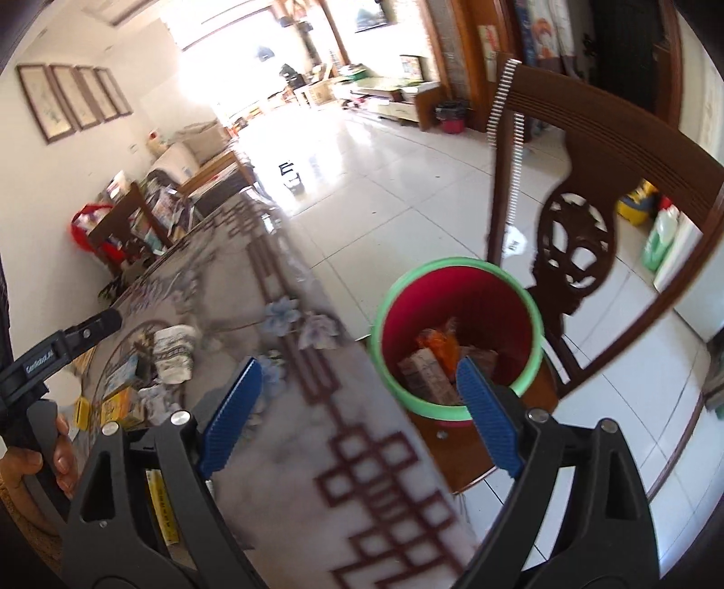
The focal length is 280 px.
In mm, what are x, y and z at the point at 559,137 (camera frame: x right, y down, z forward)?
(1659, -1225, 1620)

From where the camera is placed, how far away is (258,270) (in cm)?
44.5

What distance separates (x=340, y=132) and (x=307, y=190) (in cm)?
114.6

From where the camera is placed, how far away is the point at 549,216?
369mm

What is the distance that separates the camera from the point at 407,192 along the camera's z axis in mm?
1690

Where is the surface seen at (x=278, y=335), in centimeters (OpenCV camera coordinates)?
(-10.6, 6.5, 34.9)

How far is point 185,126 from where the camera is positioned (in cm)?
262.1

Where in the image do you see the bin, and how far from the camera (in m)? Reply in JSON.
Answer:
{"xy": [453, 263], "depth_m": 0.419}

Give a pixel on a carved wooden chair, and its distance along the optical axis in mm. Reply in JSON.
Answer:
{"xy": [575, 240], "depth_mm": 332}

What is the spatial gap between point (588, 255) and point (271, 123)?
5126 millimetres

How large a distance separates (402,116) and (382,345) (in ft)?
8.53

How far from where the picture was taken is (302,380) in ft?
0.97

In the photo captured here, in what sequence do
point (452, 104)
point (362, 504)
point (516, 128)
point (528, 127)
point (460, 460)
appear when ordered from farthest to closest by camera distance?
point (452, 104) → point (528, 127) → point (460, 460) → point (516, 128) → point (362, 504)

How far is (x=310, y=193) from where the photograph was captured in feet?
6.80

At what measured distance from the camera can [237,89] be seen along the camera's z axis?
3.69 m

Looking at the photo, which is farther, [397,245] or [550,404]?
[397,245]

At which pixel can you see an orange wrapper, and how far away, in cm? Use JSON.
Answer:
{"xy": [437, 342], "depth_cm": 46.2}

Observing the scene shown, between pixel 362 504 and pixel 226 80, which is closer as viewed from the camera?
pixel 362 504

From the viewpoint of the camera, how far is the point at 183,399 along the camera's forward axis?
33.0 centimetres

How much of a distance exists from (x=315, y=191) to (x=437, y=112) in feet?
4.00
